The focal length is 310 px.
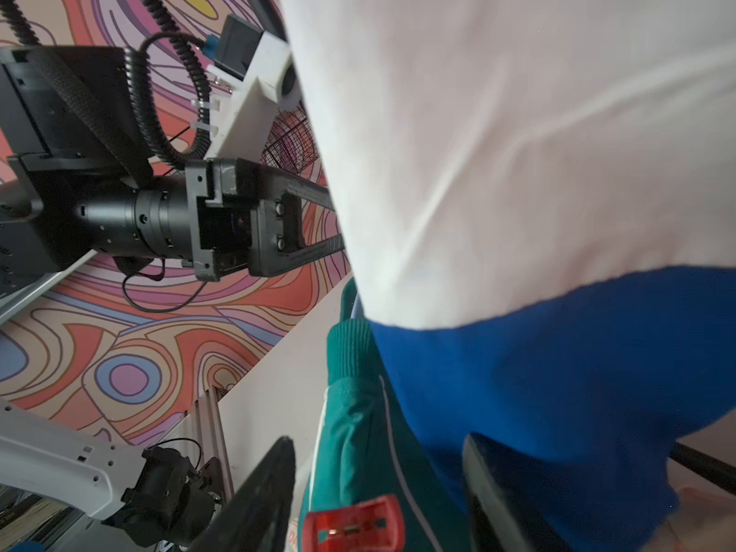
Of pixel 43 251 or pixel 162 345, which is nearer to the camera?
pixel 43 251

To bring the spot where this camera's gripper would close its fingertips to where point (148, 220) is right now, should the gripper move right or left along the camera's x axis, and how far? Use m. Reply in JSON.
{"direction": "left", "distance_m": 0.154}

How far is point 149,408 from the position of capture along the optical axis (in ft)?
2.313

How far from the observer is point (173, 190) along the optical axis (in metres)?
0.220

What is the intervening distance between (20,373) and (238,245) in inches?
26.83

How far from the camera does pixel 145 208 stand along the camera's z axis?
0.219 m

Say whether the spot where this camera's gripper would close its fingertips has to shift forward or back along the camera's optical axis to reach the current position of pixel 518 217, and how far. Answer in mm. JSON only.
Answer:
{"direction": "back", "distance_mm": 43}

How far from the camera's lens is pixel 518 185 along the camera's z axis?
0.050 m

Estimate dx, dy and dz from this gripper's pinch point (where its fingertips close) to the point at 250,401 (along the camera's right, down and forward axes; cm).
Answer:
(-24.5, 19.1, 55.2)

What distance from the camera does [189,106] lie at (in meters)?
0.605

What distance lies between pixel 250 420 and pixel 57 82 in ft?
1.851

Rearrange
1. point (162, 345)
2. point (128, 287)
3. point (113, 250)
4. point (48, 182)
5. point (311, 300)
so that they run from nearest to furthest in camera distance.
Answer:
1. point (48, 182)
2. point (113, 250)
3. point (128, 287)
4. point (162, 345)
5. point (311, 300)

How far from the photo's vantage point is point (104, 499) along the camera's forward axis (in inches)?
15.39

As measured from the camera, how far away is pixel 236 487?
513 mm

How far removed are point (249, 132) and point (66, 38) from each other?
554 mm

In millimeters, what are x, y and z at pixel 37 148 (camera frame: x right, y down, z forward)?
(-202, -73, 198)

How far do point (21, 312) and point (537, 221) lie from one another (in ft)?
2.683

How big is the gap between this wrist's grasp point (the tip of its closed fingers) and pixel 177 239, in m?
0.198

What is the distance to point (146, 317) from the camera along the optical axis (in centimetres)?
66.1

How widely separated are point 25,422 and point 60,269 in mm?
262

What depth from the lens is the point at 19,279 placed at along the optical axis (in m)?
0.226

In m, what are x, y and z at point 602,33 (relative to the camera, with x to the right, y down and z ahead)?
(0.034, -0.032, 0.043)

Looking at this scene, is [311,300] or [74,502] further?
[311,300]

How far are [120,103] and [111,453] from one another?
16.13 inches

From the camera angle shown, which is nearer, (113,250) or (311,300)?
(113,250)

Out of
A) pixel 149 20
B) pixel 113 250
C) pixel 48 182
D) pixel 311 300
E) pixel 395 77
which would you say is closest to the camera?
pixel 395 77

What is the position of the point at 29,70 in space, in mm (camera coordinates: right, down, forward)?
(-186, -106, 178)
